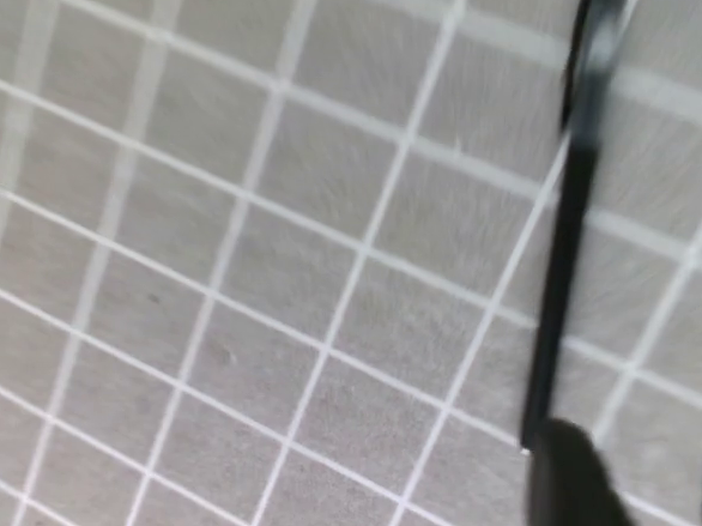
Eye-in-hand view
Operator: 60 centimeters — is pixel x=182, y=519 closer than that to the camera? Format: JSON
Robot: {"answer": true}
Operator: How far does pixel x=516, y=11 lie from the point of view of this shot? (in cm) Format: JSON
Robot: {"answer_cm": 24.3}
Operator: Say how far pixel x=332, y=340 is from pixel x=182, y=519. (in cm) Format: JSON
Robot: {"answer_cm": 9.7}
